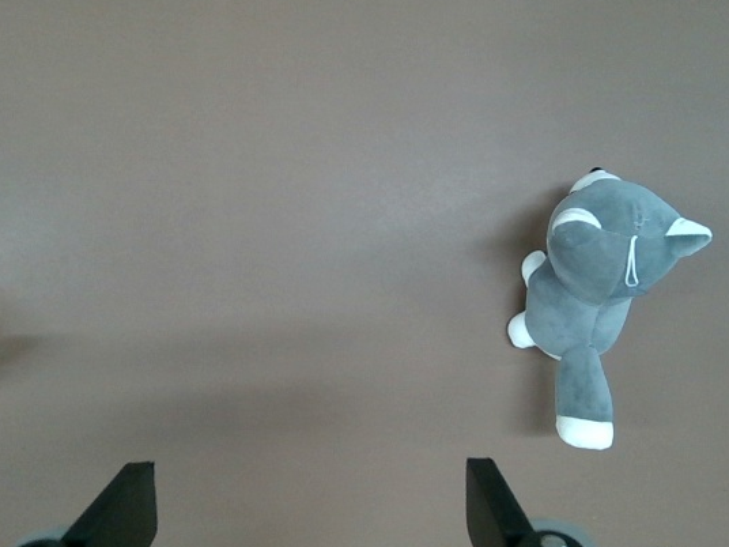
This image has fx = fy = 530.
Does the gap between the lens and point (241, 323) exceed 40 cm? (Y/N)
Y.
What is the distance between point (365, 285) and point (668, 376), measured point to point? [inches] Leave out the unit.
14.6
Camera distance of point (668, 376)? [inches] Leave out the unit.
24.6
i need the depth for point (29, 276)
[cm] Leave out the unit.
60.1
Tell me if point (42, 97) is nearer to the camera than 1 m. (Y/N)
Y.
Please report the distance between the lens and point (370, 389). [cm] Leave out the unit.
61.8
